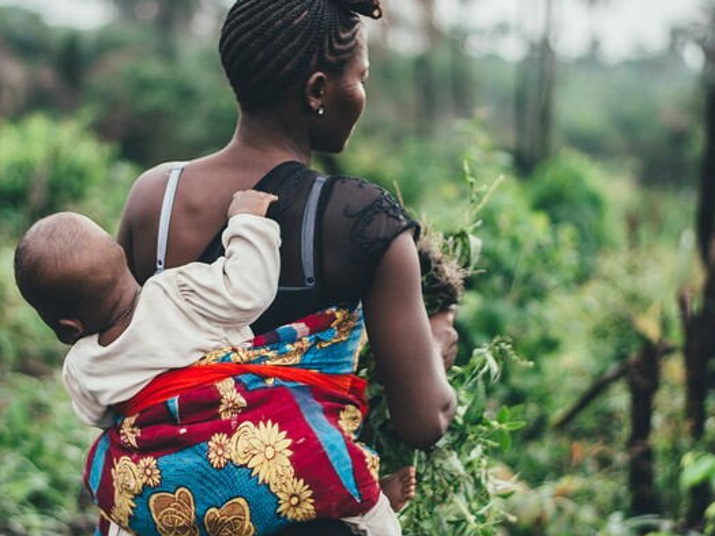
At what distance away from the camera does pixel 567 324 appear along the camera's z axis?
541cm

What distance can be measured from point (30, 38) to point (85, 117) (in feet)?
42.1

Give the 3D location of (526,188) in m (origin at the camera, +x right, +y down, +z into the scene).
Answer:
(1.69, -0.81, 10.40)

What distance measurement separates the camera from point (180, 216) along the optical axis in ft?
5.19

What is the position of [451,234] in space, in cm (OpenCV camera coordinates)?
(20, -7, 221)

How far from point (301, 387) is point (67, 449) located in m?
3.20

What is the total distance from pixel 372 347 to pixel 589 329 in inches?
174

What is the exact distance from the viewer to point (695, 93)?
834 inches

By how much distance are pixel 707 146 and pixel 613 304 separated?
1339 mm

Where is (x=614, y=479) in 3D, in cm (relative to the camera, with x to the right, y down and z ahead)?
(104, 86, 424)

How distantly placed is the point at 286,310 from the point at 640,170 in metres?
27.4

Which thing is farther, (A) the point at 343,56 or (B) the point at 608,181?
(B) the point at 608,181

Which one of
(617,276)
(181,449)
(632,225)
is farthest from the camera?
(632,225)

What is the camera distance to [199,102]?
19560mm

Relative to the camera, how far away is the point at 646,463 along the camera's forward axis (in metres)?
3.74

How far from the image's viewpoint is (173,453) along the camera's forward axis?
4.83 ft

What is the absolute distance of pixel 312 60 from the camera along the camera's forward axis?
1495 millimetres

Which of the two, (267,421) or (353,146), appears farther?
(353,146)

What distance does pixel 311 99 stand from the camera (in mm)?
1527

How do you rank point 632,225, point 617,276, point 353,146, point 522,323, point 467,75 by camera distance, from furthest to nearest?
1. point 467,75
2. point 353,146
3. point 632,225
4. point 617,276
5. point 522,323

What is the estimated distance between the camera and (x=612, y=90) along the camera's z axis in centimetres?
5137

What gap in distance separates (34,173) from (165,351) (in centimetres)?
845

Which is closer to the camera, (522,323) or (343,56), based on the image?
(343,56)
